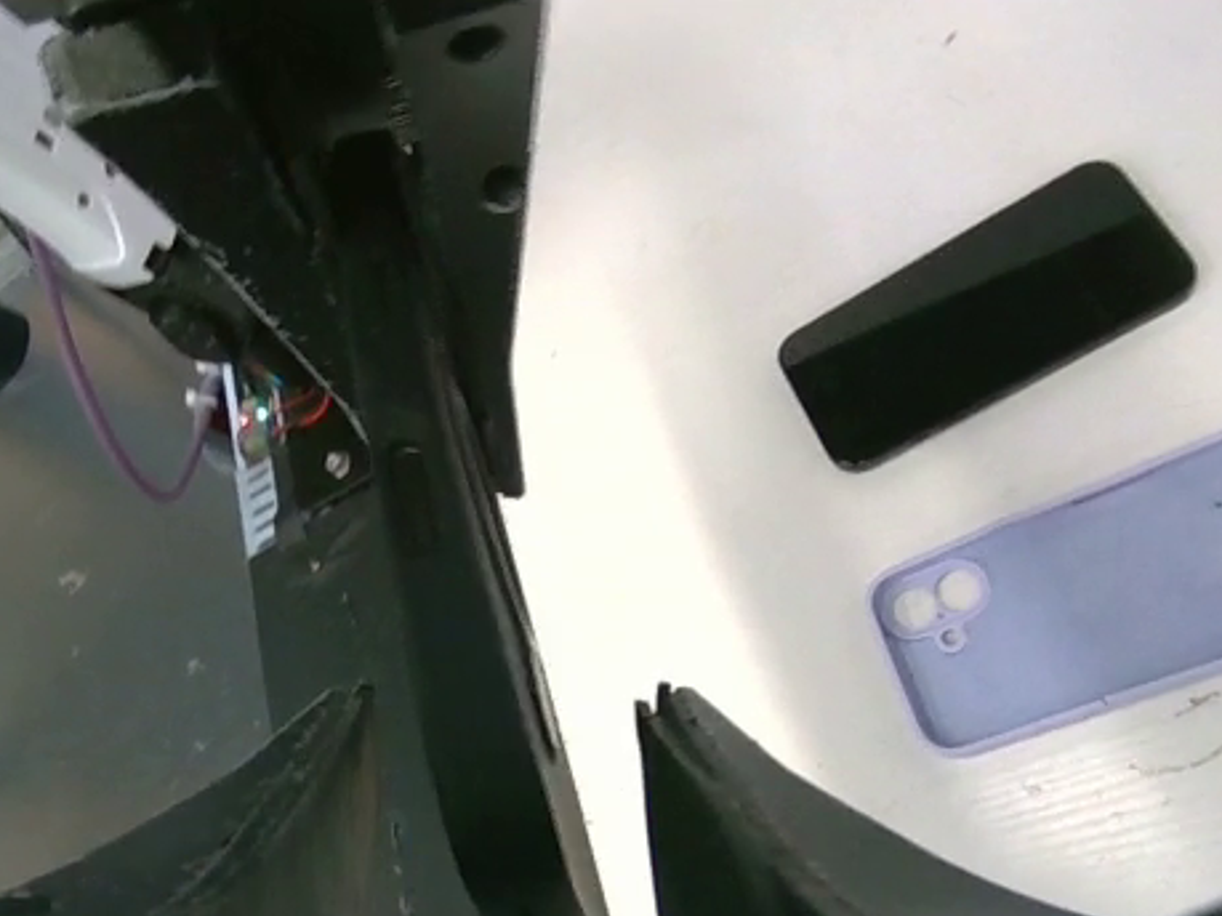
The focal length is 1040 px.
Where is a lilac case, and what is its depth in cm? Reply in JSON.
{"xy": [1215, 557], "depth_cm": 34.9}
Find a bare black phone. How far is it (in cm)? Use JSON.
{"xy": [1071, 264], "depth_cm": 39.2}
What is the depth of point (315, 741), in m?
0.116
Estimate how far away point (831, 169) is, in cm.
46.1
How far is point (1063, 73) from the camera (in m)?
0.419
